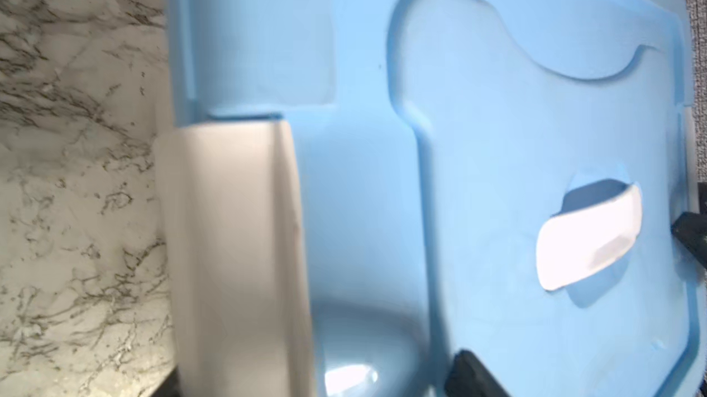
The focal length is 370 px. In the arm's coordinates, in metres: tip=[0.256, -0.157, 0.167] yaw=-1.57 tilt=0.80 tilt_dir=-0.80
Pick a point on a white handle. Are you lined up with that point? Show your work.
White handle: at (588, 237)
Spot straight below the gripper: (323, 377)
Gap right in the picture ~ 0.117 m
Gap up in the picture ~ 0.025 m
Picture right, in the arm's axes = (cos(yaw), sin(yaw)) = (cos(-1.57), sin(-1.57)) = (0.001, -1.000)
Picture up, in the arm's axes = (-sin(yaw), cos(yaw)) = (1.000, 0.001)
Move = gap right * picture right + gap up * picture up = 0.117 * (0.001, -1.000) + 0.025 * (1.000, 0.001) = (0.025, -0.117) m
New position = tip + move = (0.256, -0.157) + (0.025, -0.117) = (0.281, -0.274) m
Distance to move = sqrt(0.025**2 + (-0.117)**2) = 0.120 m
Lined up (within 0.02 m)? 0.120 >= 0.02, so no
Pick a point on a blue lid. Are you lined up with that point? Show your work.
Blue lid: at (398, 4)
Spot straight below the gripper: (323, 377)
Gap right in the picture ~ 0.008 m
Gap up in the picture ~ 0.085 m
Picture right, in the arm's axes = (cos(yaw), sin(yaw)) = (cos(-1.57), sin(-1.57)) = (0.001, -1.000)
Picture up, in the arm's axes = (-sin(yaw), cos(yaw)) = (1.000, 0.001)
Move = gap right * picture right + gap up * picture up = 0.008 * (0.001, -1.000) + 0.085 * (1.000, 0.001) = (0.085, -0.008) m
New position = tip + move = (0.256, -0.157) + (0.085, -0.008) = (0.341, -0.165) m
Distance to move = sqrt(0.085**2 + (-0.008)**2) = 0.085 m
Lined up (within 0.02 m)? 0.085 >= 0.02, so no
